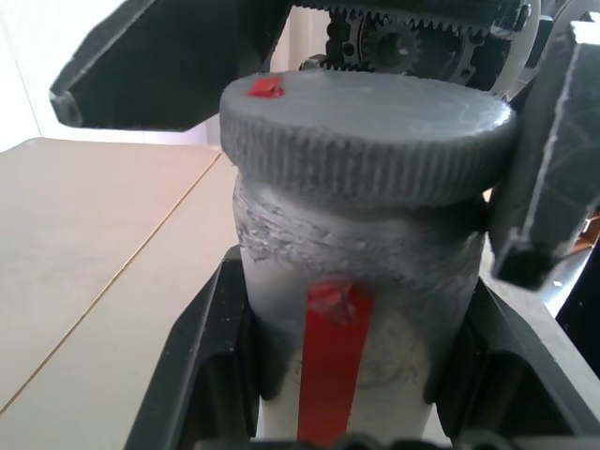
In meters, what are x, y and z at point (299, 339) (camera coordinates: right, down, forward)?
(0.000, 0.019, 0.061)

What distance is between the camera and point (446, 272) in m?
0.056

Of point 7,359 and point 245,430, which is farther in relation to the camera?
point 7,359

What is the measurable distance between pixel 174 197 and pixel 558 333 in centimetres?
42.7

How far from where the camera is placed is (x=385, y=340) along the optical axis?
58 millimetres

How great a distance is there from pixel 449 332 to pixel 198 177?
51.7 cm

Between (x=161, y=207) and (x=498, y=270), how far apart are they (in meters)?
0.453

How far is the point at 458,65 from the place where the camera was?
85 millimetres

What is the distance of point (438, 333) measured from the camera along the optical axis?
61 millimetres

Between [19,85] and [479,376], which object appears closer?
[479,376]

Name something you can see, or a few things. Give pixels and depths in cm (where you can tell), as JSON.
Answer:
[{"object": "grey ribbed lid", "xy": [367, 130]}, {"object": "jar", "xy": [361, 280], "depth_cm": 5.4}]

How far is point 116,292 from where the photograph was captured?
31.7 centimetres

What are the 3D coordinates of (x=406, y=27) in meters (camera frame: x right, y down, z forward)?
(0.026, -0.048, 0.088)

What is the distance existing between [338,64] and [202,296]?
71mm

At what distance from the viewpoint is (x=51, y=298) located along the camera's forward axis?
30.7 cm

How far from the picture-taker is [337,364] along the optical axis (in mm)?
60

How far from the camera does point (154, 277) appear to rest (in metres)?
0.336

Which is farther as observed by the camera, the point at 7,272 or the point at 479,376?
the point at 7,272
